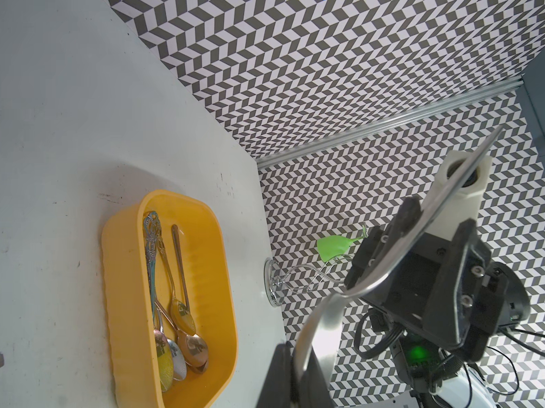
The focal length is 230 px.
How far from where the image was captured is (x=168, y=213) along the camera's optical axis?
1.206ft

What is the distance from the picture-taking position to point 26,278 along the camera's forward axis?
202 mm

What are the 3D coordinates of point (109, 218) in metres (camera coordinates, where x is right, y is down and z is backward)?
(-0.187, 0.018, -0.271)

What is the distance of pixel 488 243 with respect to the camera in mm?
688

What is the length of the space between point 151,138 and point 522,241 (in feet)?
3.384

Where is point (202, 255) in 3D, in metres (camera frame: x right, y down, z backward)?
(-0.117, 0.084, -0.389)

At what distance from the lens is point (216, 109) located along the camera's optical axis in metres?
0.652

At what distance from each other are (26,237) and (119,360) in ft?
0.448

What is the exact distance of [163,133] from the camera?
0.447 m

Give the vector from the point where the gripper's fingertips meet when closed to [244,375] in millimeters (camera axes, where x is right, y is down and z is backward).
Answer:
(-67, 297, -390)

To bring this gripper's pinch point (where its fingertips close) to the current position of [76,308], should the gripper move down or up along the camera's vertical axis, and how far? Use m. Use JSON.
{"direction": "down", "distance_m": 0.040}

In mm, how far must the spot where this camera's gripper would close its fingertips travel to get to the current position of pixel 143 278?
197

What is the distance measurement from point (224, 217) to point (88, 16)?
0.390m

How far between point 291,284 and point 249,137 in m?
0.526

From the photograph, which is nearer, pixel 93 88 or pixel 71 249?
pixel 71 249

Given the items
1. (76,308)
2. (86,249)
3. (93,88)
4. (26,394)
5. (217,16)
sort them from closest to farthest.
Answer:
(26,394) < (76,308) < (86,249) < (93,88) < (217,16)

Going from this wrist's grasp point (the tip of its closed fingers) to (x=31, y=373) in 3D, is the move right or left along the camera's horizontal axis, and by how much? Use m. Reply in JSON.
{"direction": "left", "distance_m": 0.199}

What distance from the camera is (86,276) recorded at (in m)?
0.241

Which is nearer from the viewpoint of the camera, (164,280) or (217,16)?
(164,280)

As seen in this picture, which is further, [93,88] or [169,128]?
[169,128]

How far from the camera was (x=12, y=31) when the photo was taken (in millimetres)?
258

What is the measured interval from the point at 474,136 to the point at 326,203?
0.525m

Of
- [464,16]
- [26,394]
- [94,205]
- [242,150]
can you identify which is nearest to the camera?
[26,394]

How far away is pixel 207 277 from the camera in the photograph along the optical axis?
381mm

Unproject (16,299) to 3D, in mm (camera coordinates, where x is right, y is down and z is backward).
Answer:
(-209, 74, -193)

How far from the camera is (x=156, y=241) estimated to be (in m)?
0.341

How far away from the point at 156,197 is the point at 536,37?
37.90 inches
